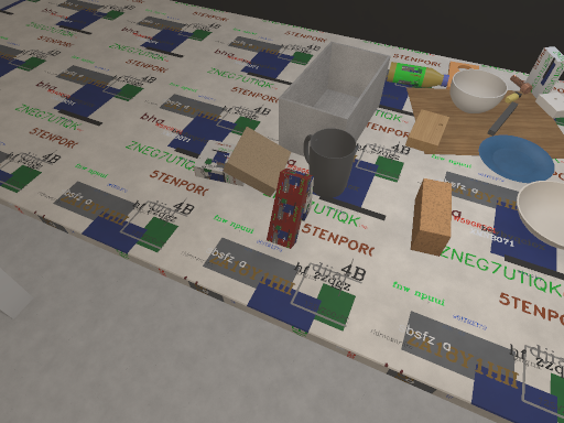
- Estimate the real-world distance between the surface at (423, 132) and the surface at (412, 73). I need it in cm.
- 22cm
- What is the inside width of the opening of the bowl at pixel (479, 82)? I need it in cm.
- 12cm
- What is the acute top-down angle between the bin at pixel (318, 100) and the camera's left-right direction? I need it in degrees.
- 62°
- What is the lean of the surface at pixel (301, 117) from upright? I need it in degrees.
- 0°
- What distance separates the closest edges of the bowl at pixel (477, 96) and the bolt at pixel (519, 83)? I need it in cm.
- 11cm
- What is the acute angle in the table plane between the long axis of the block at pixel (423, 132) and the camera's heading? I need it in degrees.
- 28°
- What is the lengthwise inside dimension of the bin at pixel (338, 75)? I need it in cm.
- 25cm
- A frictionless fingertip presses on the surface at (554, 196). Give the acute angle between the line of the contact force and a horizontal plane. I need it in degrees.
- 45°
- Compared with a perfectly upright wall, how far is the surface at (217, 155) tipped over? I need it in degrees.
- 90°
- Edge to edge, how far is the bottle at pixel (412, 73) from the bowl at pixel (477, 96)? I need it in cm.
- 2cm
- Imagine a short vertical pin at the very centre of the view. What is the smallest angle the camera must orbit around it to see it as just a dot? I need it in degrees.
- 39°
